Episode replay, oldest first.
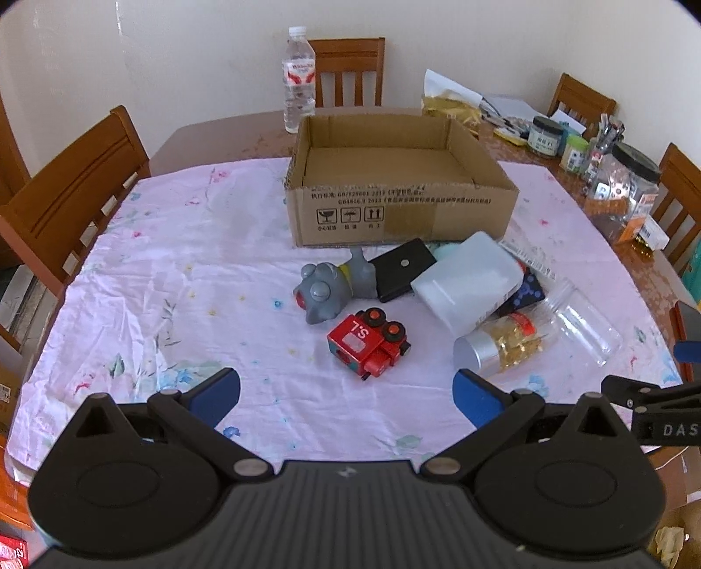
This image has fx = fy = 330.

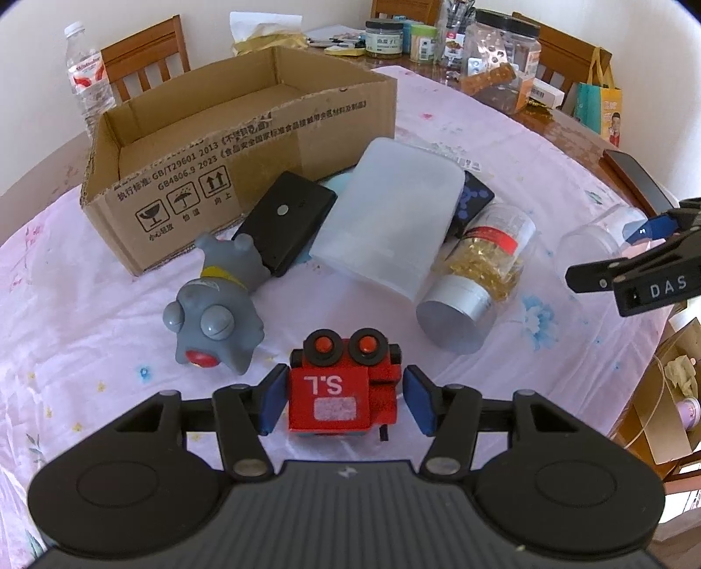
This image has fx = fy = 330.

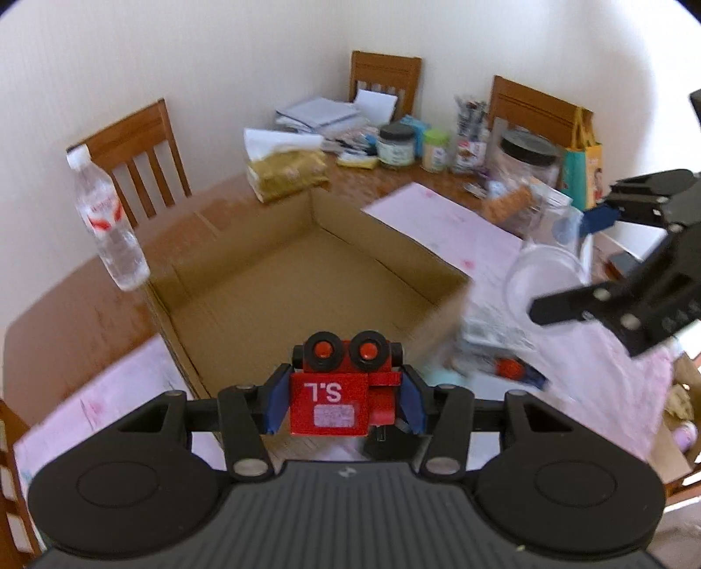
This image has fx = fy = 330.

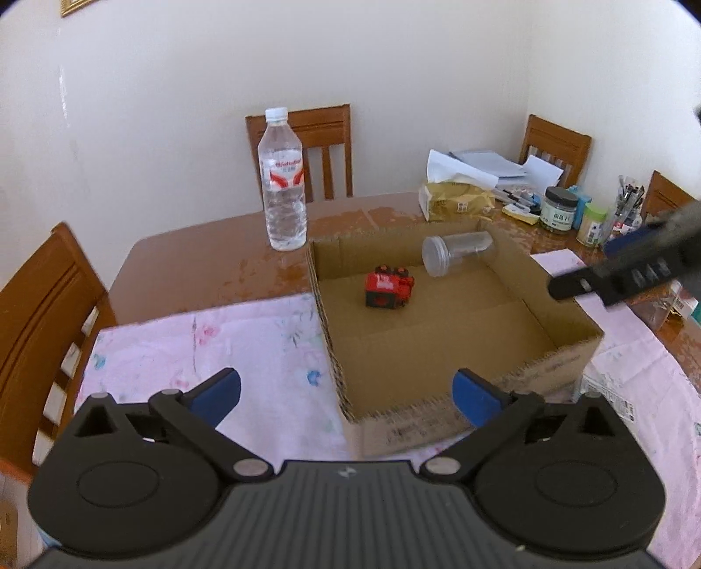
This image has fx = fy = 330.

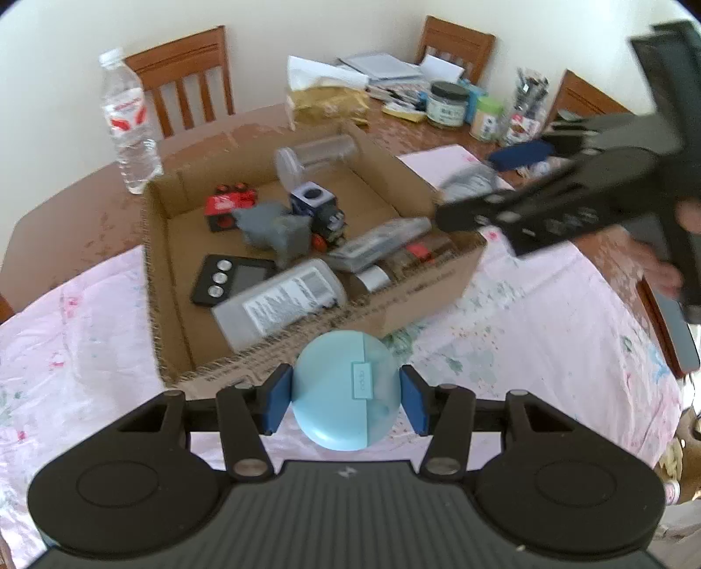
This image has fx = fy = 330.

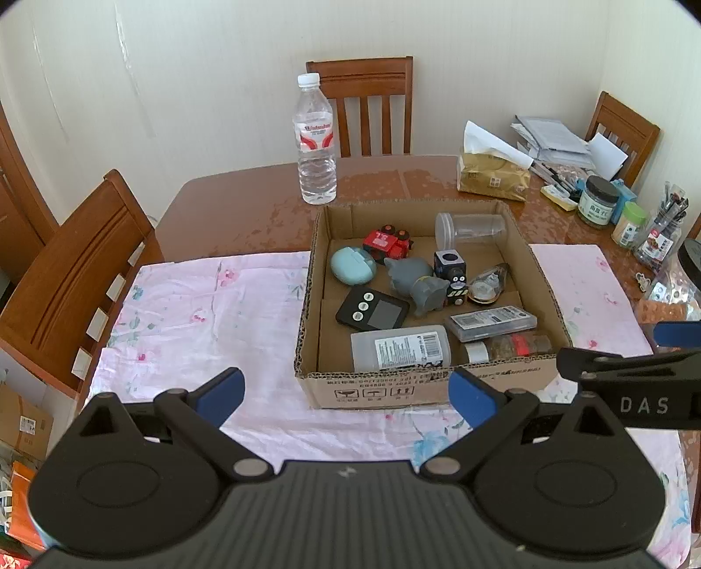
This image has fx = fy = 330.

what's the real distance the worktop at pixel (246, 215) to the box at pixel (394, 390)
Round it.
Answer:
Approx. 0.41 m.
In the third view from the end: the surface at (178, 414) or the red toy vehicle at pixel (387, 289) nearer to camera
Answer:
The surface at (178, 414).
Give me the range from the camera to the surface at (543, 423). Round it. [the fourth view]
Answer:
Approx. 0.08 m.
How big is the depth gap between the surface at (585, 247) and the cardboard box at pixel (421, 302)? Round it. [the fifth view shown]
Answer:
Approx. 0.11 m.
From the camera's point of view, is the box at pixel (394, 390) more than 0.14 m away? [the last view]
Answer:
Yep.
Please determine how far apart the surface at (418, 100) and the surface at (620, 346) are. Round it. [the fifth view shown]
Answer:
Approx. 0.55 m.
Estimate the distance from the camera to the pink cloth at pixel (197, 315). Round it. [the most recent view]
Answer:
Approx. 0.39 m.
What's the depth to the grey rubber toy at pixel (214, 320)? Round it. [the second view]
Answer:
Approx. 0.15 m.
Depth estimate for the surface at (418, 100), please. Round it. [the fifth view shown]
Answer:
Approx. 0.55 m.
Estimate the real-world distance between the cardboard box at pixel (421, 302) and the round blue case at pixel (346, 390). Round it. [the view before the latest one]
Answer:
Approx. 0.13 m.
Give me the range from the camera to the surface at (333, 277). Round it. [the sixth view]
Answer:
Approx. 0.40 m.
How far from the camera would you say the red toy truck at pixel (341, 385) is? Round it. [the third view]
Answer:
Approx. 0.13 m.
